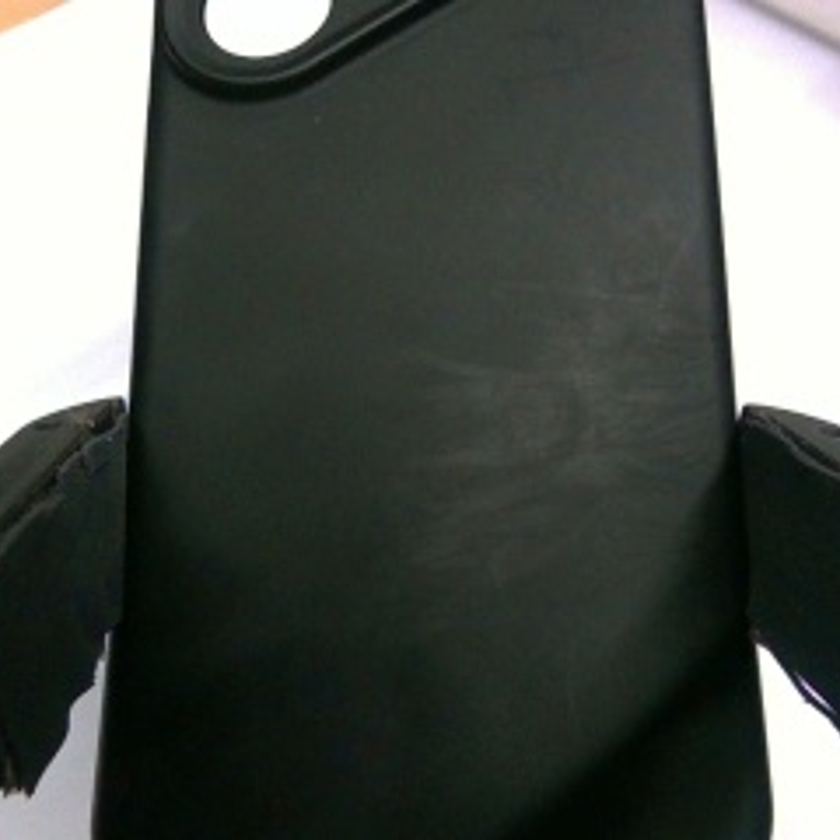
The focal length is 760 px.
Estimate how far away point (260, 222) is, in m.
0.088
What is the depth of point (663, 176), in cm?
8.9
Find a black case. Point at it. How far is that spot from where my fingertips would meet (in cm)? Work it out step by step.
Where the fingertips would meet: at (421, 471), depth ~ 11.4 cm
Black case: at (435, 652), depth ~ 7.9 cm
Ahead = object depth - fingertip depth = 7.9 - 11.4 = -3.5 cm
Right of the fingertips ~ -0.1 cm
Down from the fingertips ~ 1.7 cm
Total distance = sqrt(ahead**2 + right**2 + down**2) = sqrt((-3.5)**2 + (-0.1)**2 + 1.7**2) = 3.9 cm
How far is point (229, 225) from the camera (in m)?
0.089
